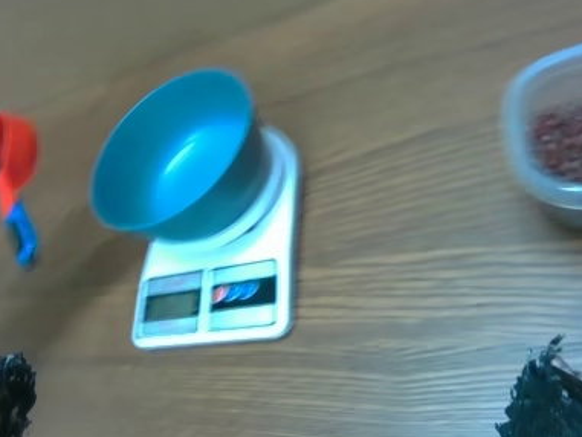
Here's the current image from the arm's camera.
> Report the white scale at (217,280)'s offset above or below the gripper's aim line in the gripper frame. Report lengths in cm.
16.7 cm down
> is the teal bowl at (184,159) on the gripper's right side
no
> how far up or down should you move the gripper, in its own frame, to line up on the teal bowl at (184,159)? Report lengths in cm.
9.7 cm down
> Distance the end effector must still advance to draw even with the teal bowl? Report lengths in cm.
~40.0 cm
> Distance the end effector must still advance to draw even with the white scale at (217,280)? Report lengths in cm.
~28.8 cm
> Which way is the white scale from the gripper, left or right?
left
